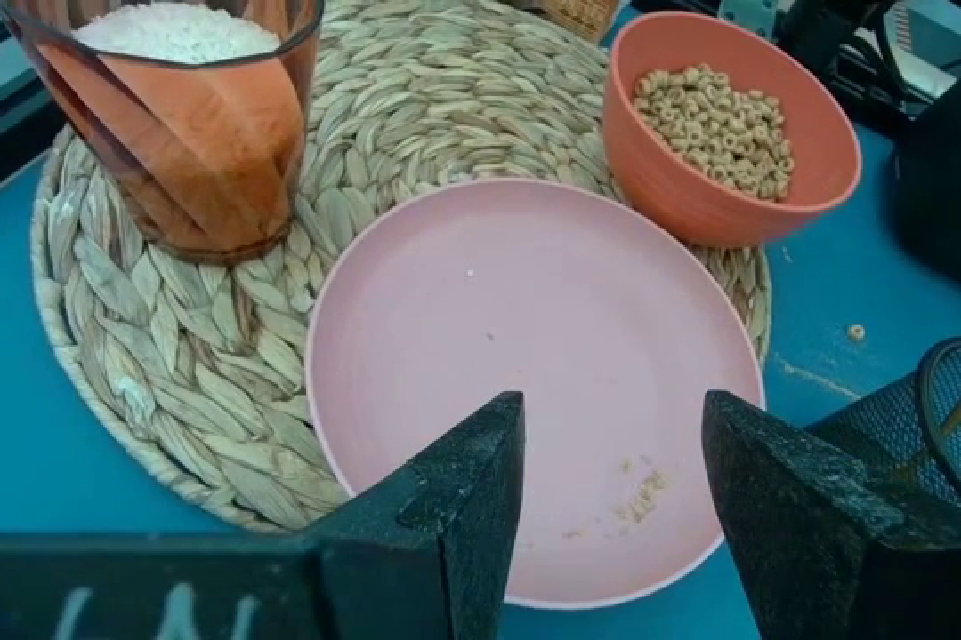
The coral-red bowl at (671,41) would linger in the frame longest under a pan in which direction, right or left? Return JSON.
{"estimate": "right"}
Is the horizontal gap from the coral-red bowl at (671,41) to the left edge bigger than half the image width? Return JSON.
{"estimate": "yes"}
